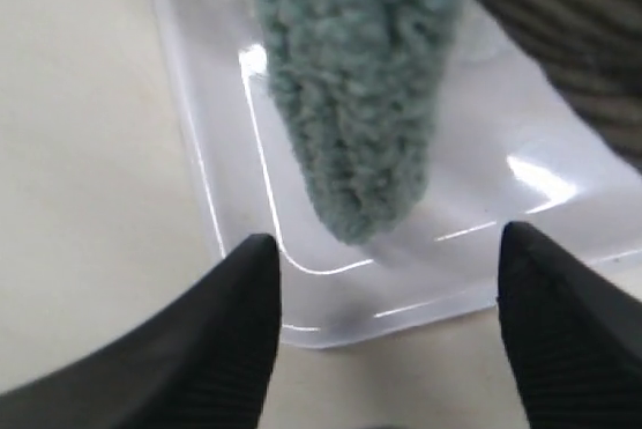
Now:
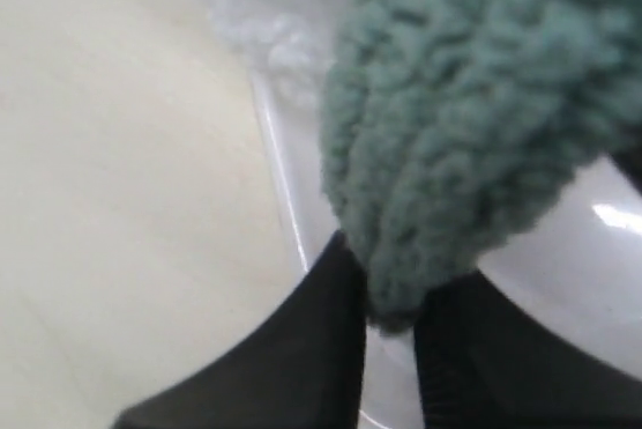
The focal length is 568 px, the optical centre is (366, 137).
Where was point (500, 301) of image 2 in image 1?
on the gripper
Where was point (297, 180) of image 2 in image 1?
[201, 99]
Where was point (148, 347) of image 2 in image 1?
[44, 264]
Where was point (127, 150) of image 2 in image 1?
[21, 69]
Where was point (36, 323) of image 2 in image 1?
out of view
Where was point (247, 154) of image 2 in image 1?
[150, 73]
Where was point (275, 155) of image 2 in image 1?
[179, 74]
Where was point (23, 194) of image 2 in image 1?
out of view
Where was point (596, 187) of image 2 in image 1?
[481, 104]
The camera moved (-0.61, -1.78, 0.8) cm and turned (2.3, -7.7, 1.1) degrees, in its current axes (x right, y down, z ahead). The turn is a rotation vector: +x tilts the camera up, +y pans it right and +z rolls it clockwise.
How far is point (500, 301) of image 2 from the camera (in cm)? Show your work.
Same point in image 1: it moves with the camera, so can't triangulate
Estimated depth ≈ 8.4 cm
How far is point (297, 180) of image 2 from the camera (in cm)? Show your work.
Same point in image 1: (201, 99)
Lens distortion: small
Without the rotation = (201, 99) rotated by (-2.3, 7.7, -1.1) degrees = (281, 125)
Shift in y = 125 - 180 = -55 px
Pixels from centre = 125 - 137 = -12 px
Depth = (focal length · move down - pixels from centre · move ahead) / shift = (568 · (-1.78) - (-12) · 0.8) / (-55) = (-1011.04 - (-9.6)) / (-55) = -1001.44 / (-55) = 18.2 cm
